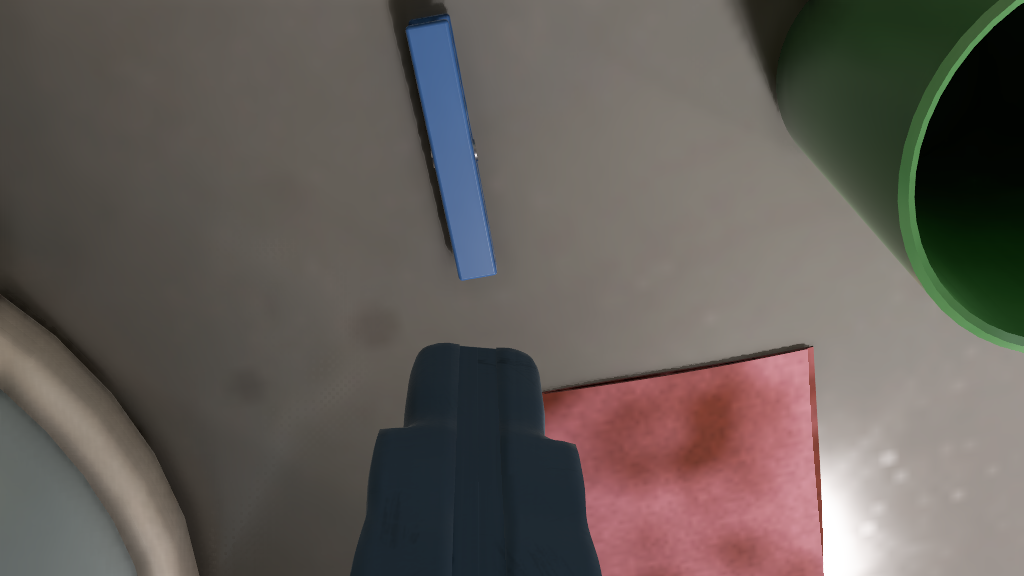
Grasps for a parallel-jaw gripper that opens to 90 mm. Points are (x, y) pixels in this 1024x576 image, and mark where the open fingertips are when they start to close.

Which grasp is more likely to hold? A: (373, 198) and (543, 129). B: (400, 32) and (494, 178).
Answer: A

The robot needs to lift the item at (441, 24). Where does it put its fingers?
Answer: [[392, 160], [516, 139]]

